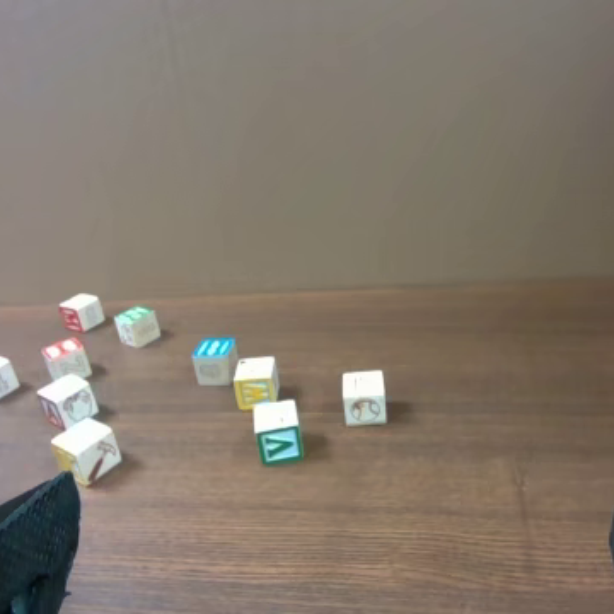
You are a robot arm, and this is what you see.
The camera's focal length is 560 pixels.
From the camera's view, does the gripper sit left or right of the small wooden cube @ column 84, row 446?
right

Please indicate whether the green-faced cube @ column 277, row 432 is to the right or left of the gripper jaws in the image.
left

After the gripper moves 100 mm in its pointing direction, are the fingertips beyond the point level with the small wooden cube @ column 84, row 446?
nope

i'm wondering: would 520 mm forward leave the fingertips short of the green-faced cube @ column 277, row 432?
nope

